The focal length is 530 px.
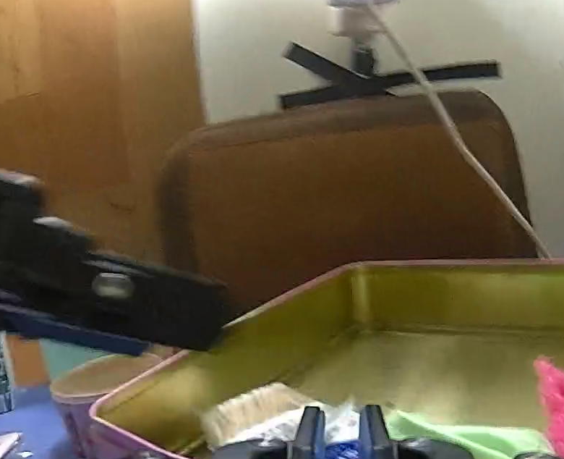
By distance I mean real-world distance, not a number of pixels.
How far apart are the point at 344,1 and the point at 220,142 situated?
180 millimetres

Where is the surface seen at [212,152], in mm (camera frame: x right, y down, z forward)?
(-68, -76, 523)

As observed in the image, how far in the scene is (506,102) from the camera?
53.0cm

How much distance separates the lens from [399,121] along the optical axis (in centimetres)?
50.5

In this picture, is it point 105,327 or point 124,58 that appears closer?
point 105,327

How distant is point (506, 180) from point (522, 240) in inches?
2.56

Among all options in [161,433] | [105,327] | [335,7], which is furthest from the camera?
[335,7]

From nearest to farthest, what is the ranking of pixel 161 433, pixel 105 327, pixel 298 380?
pixel 105 327, pixel 161 433, pixel 298 380

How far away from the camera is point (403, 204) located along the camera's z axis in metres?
0.511

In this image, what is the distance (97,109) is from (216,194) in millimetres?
166

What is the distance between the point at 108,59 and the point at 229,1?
0.140m

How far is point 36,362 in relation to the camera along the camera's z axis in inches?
21.55

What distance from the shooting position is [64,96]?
542mm

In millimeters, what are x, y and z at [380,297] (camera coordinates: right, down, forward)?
(88, 61, 475)

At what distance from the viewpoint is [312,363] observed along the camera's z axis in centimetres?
42.8

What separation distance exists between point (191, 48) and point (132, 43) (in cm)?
6.5

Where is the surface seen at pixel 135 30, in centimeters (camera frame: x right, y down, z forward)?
(-15.7, -21.2, 53.0)

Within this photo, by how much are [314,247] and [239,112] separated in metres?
0.158

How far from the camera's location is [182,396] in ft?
0.997

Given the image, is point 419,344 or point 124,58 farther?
point 124,58

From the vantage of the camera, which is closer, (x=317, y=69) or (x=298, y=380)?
(x=298, y=380)

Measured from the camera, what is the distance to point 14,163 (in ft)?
1.823

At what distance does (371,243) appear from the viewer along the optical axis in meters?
0.515
